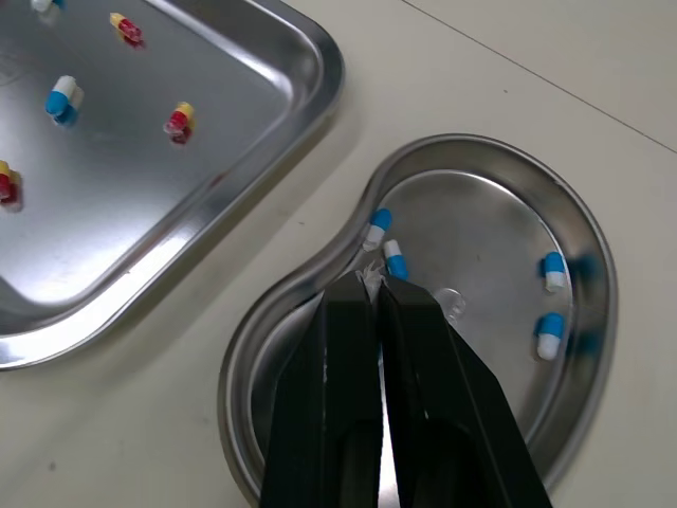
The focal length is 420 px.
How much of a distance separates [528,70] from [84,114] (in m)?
0.26

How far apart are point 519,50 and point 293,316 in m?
0.23

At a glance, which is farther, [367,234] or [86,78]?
[86,78]

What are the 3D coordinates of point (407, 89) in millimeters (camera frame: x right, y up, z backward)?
(40, 96, -236)

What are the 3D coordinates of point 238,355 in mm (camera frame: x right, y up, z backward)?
(-34, -34, -140)

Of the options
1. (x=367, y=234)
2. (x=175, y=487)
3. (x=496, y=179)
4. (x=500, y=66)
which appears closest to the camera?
(x=175, y=487)

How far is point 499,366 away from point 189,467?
12.7 centimetres

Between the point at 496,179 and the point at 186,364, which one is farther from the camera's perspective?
the point at 496,179

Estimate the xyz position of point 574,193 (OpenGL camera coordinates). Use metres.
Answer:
(0.114, 0.030, -0.196)

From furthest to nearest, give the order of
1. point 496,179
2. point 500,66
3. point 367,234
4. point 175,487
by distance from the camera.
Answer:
1. point 500,66
2. point 496,179
3. point 367,234
4. point 175,487

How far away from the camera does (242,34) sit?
0.24m

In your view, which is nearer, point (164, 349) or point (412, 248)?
point (164, 349)

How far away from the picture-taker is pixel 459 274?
0.19 m

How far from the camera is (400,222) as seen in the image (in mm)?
188

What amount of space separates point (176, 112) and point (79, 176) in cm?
5.4

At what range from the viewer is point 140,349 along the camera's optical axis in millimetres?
160

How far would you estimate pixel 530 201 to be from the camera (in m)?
0.21

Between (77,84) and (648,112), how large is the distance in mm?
332

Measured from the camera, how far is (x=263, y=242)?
183 mm

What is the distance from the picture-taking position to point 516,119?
23.6cm

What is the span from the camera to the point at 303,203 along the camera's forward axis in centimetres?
19.5

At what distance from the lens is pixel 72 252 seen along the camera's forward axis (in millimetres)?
176

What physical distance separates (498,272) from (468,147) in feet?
0.20
